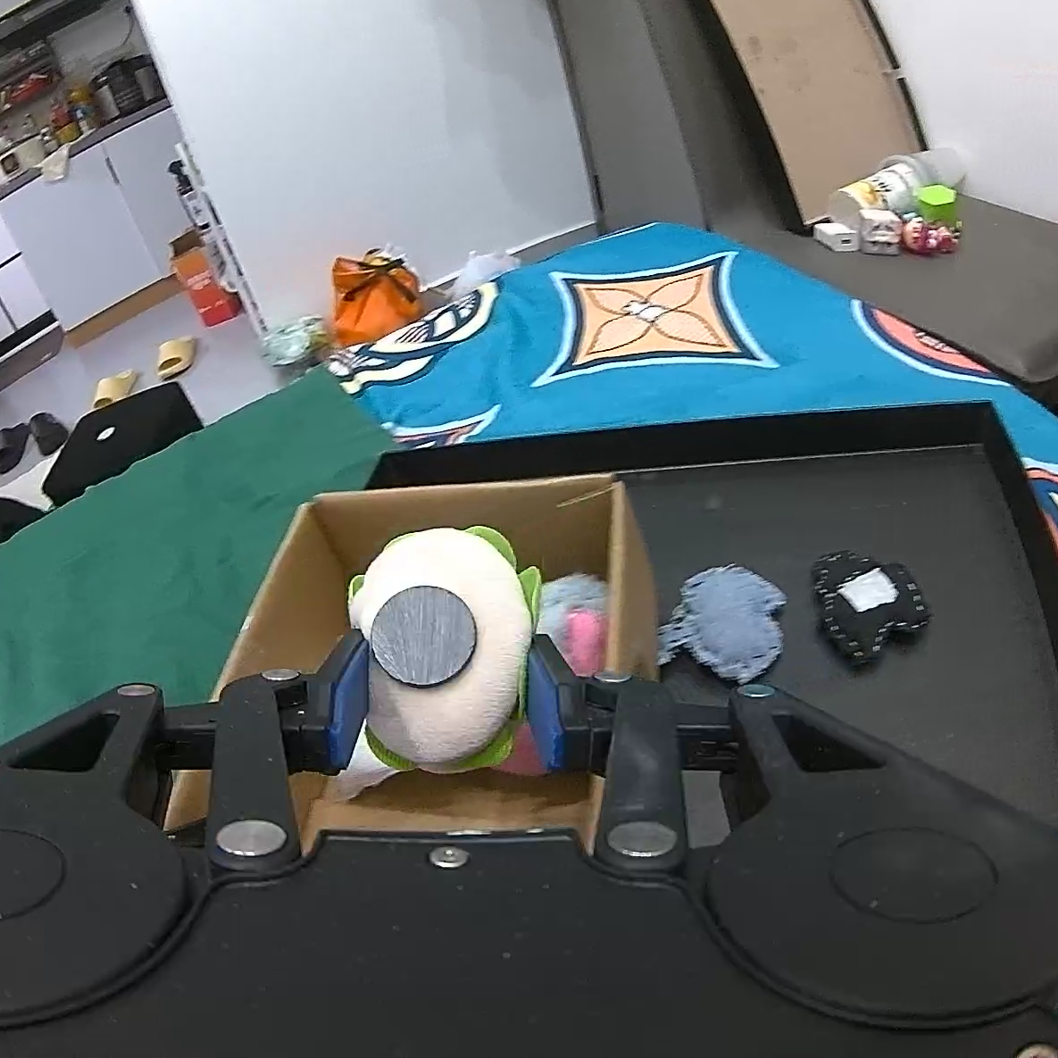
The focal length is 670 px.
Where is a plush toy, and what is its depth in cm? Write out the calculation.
Location: (446, 608)
Edge pixels: (426, 770), (451, 528)
Size in the image = √((451 - 426)² + (770 - 528)²) = 243 px
Real size ≈ 4.8 cm
Distance = focal length · real size / size in the image = 670 · 4.8 / 243 = 13.2 cm
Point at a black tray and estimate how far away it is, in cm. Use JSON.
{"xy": [992, 693], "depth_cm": 21.0}
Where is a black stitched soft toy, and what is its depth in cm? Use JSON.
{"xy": [868, 600], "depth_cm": 25.1}
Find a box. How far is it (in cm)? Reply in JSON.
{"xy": [213, 302], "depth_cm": 186.0}
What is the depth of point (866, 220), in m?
0.537
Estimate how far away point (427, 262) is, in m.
1.507
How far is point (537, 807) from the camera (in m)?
0.246
